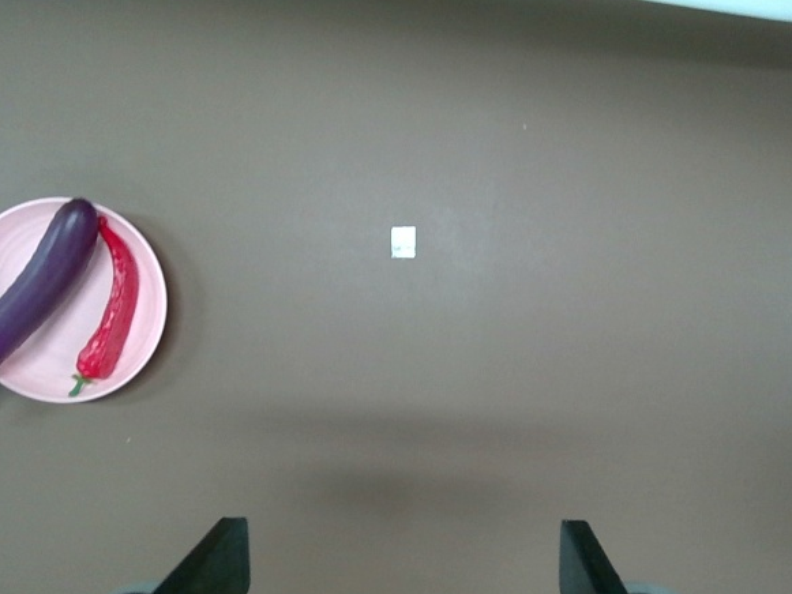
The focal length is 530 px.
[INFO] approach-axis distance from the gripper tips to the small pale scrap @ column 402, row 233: 39 centimeters
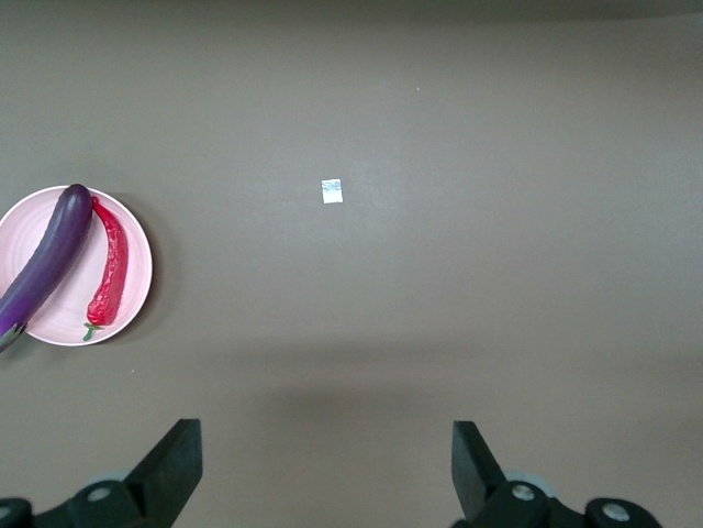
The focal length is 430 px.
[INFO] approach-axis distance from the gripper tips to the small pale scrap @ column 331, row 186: 40 centimeters
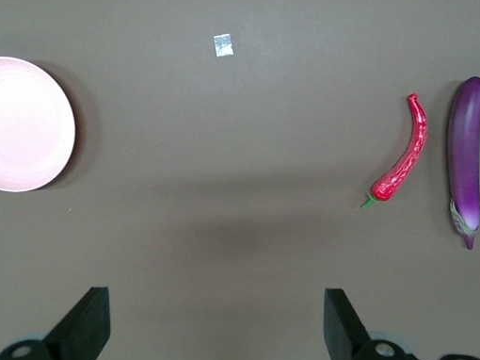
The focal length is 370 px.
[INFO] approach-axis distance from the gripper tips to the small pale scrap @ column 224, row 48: 38 centimeters
